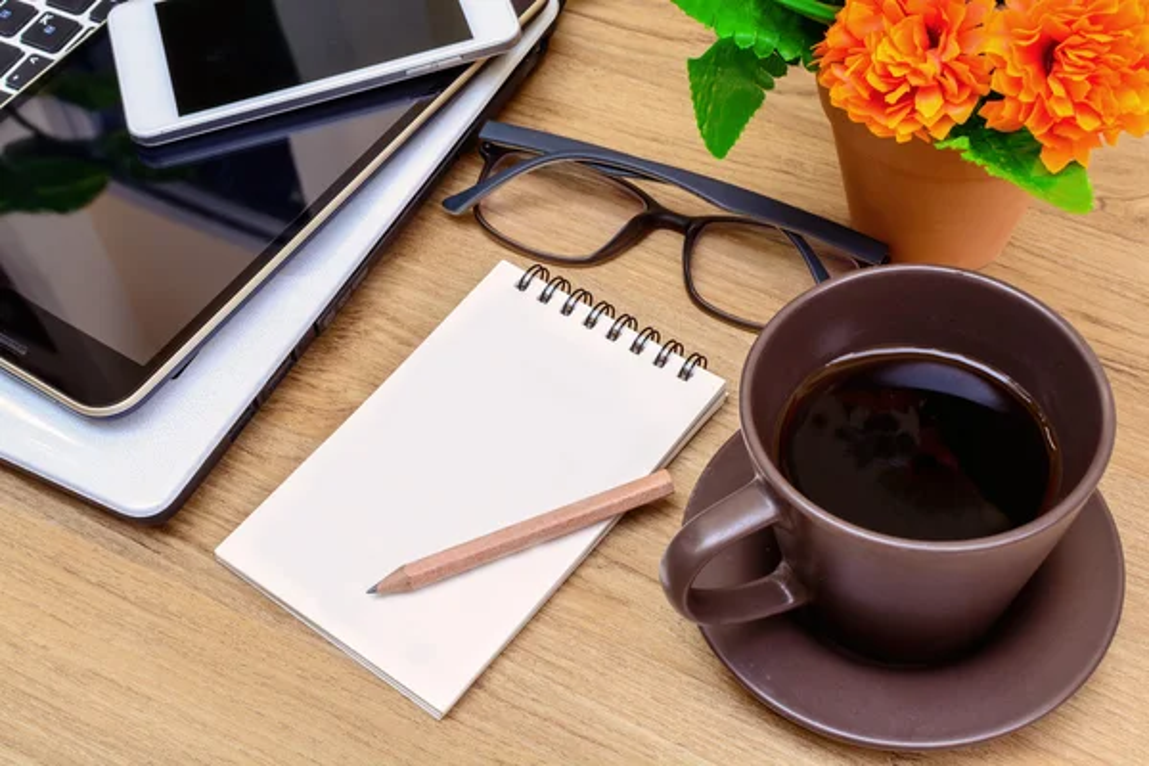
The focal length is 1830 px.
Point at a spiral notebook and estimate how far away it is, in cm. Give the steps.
Location: (470, 477)
Edges: (309, 623), (650, 328)
Size in pixels = sqrt((650 - 309)^2 + (623 - 328)^2) = 451 px
Actual size ≈ 13.9 cm
Distance from the camera = focal length * actual size / size in pixels = 1830 * 13.9 / 451 = 56.4 cm
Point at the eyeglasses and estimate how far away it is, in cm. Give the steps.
Location: (623, 211)
Edges: (481, 177), (883, 261)
Size in pixels = sqrt((883 - 481)^2 + (261 - 177)^2) = 411 px
Actual size ≈ 14.1 cm
Distance from the camera = focal length * actual size / size in pixels = 1830 * 14.1 / 411 = 62.8 cm
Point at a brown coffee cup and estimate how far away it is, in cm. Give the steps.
Location: (858, 558)
Edges: (728, 623), (1042, 305)
Size in pixels = sqrt((1042 - 728)^2 + (623 - 305)^2) = 447 px
Actual size ≈ 11.9 cm
Distance from the camera = focal length * actual size / size in pixels = 1830 * 11.9 / 447 = 48.7 cm
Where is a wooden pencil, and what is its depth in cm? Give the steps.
Location: (525, 537)
Edges: (368, 590), (671, 479)
Size in pixels = sqrt((671 - 368)^2 + (590 - 479)^2) = 323 px
Actual size ≈ 9.6 cm
Distance from the camera = focal length * actual size / size in pixels = 1830 * 9.6 / 323 = 54.4 cm
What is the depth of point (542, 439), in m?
0.569
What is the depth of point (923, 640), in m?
0.494
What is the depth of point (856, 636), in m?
0.501
